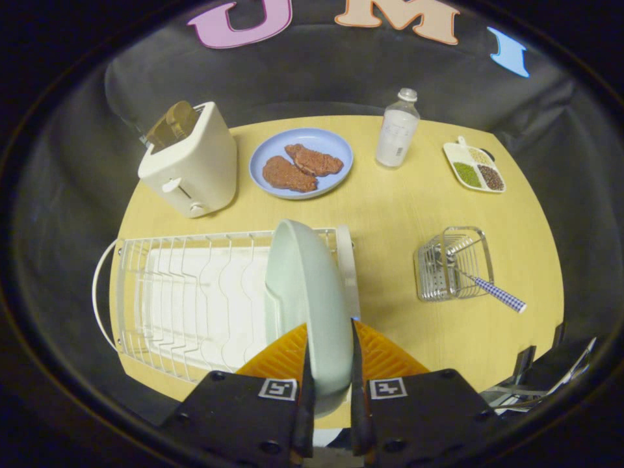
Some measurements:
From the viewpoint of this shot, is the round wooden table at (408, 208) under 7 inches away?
no

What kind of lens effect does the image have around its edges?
Fisheye distortion with dark edges

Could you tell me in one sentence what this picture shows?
A gripper holds a pale green dish over a white rack on a light wooden table, with a toaster, a plate of brown patties, a bottle, a divided dish and a wire basket of utensils around it.

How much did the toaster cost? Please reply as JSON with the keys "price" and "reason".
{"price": null, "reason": "The photo can't show what the toaster cost."}

